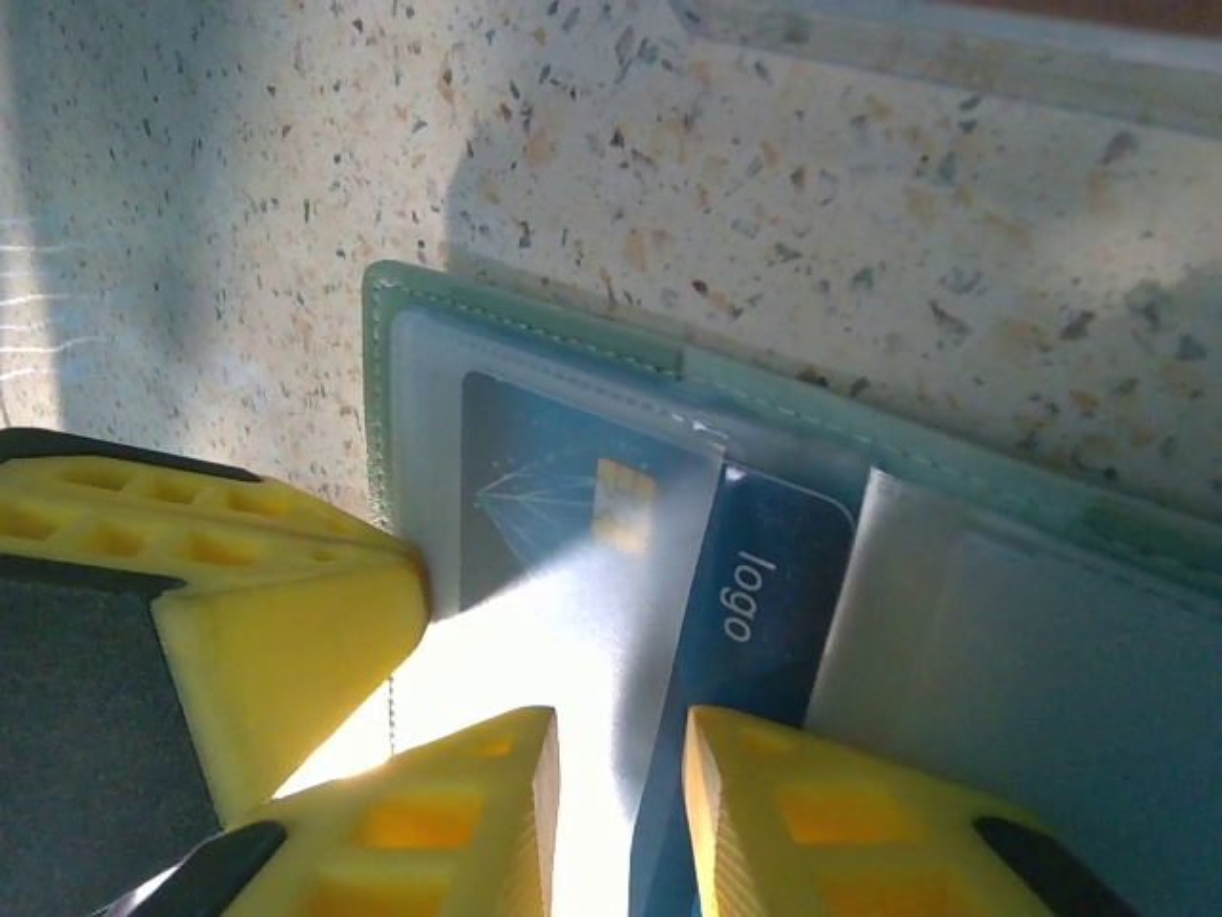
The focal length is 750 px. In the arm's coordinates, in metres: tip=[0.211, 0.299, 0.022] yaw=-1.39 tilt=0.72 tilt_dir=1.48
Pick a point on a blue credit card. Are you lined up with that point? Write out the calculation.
Blue credit card: pixel (764, 593)
Spot straight below the gripper: (652, 723)
Offset right in the image ≈ 0.015 m
Offset up in the image ≈ 0.024 m
Image right, in the arm's axes = (cos(yaw), sin(yaw)) = (cos(-1.39), sin(-1.39)) = (0.180, -0.984)
Image up, in the arm's axes = (-sin(yaw), cos(yaw)) = (0.984, 0.180)
Move = offset right × image right + offset up × image up = 0.015 × (0.180, -0.984) + 0.024 × (0.984, 0.180) = (0.026, -0.010) m
Target = tip + move = (0.211, 0.299) + (0.026, -0.010) = (0.237, 0.289) m
Length of the move = √(0.026² + (-0.010)²) = 0.028 m
Lined up (within 0.02 m)? 0.028 ≥ 0.02, so no
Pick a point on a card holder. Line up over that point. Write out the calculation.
Card holder: pixel (411, 344)
Spot straight below the gripper: (652, 723)
Offset right in the image ≈ -0.042 m
Offset up in the image ≈ 0.046 m
Image right, in the arm's axes = (cos(yaw), sin(yaw)) = (cos(-1.39), sin(-1.39)) = (0.180, -0.984)
Image up, in the arm's axes = (-sin(yaw), cos(yaw)) = (0.984, 0.180)
Move = offset right × image right + offset up × image up = -0.042 × (0.180, -0.984) + 0.046 × (0.984, 0.180) = (0.038, 0.050) m
Target = tip + move = (0.211, 0.299) + (0.038, 0.050) = (0.249, 0.349) m
Length of the move = √(0.038² + 0.050²) = 0.063 m
Already lined up (within 0.02 m)? 0.063 ≥ 0.02, so no
